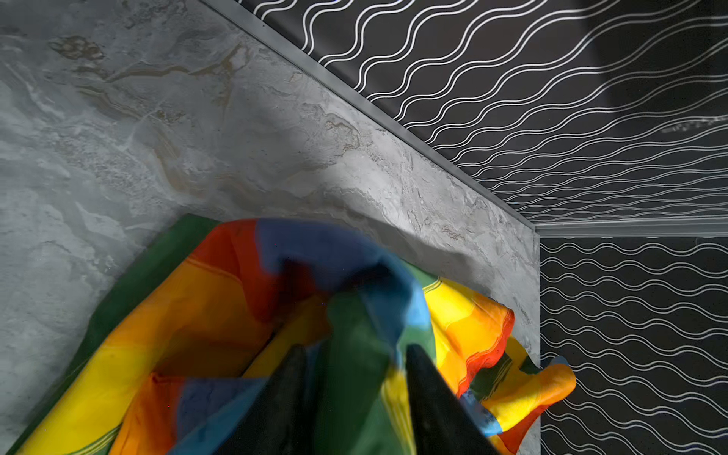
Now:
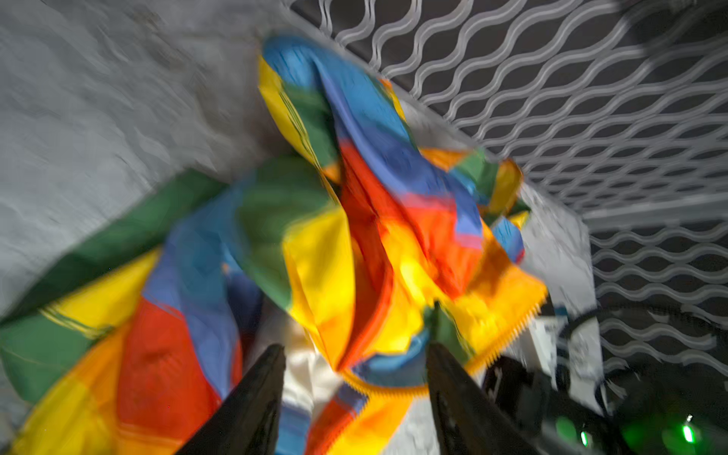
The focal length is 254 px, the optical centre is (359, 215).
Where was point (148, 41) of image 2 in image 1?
[85, 79]
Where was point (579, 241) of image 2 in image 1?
[532, 250]
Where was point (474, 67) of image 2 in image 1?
[461, 102]
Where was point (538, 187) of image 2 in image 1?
[504, 203]
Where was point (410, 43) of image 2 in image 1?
[399, 72]
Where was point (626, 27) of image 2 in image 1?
[604, 90]
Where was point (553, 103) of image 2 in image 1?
[528, 140]
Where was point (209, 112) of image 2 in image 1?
[172, 167]
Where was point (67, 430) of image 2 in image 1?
out of view
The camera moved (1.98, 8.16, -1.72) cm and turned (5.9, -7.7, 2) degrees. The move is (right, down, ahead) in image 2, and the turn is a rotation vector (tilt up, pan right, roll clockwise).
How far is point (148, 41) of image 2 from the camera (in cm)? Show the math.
In image 1: (85, 79)
Lens distortion: small, but non-square pixels can throw off triangulation
Estimated depth: about 22.2 cm
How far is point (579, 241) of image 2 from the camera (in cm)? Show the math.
In image 1: (532, 250)
Lens distortion: small
With the camera's turn undone = (532, 250) rotated by (-5.9, 7.7, -2) degrees = (594, 275)
Disparity in y = 275 - 241 = 34 px
Pixels from centre = 275 - 215 = 60 px
Depth = (focal length * move down - pixels from centre * move ahead) / disparity = (254 * 8.16 - 60 * (-1.72)) / 34 = (2072.64 - (-103.2)) / 34 = 2175.84 / 34 = 64.0 cm
